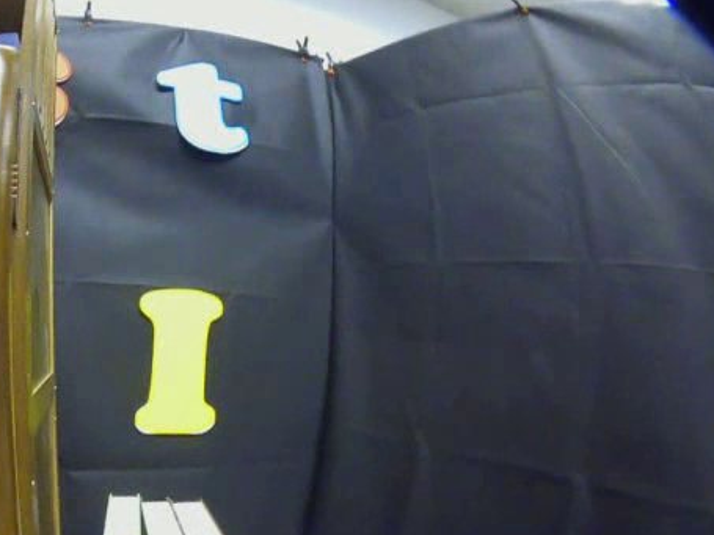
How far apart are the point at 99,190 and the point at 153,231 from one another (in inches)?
5.43

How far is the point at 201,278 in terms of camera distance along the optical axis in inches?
37.86

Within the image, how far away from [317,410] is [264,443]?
0.156 meters

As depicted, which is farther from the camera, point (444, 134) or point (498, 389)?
point (444, 134)

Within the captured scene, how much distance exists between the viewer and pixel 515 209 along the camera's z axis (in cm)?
91.9

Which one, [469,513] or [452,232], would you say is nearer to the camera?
[469,513]

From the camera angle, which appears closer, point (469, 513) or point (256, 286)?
point (469, 513)

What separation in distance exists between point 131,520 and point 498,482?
629 millimetres

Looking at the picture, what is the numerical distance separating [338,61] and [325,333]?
0.854 metres

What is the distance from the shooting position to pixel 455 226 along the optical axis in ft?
3.281

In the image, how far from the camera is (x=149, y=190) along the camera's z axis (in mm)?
932

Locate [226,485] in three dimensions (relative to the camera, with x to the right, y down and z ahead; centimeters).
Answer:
(-24.5, 50.5, 91.9)

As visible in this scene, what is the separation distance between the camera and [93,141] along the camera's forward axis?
0.882 meters

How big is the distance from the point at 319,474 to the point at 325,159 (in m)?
0.839

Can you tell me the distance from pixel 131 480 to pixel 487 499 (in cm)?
67.9

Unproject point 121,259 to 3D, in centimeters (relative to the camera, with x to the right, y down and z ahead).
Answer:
(-43.0, -2.6, 86.7)

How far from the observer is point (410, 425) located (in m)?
0.955

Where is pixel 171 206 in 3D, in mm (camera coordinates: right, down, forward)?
(-353, -145, 954)

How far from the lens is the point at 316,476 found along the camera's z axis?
1063mm

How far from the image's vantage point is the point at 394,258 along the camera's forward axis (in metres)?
1.085

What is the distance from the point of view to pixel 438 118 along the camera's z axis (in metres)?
1.070
